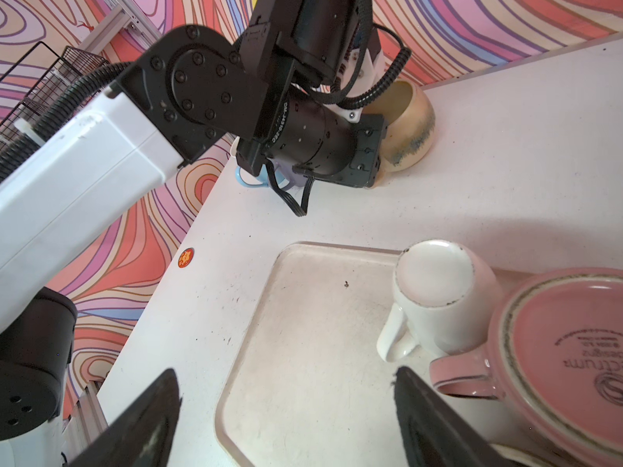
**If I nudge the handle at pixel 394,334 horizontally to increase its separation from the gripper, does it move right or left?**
right

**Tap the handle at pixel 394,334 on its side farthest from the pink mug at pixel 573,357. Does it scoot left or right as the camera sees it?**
right

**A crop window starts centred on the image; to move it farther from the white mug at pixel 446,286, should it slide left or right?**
left

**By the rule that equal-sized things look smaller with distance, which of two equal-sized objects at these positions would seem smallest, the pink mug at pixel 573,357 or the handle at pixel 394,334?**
the handle

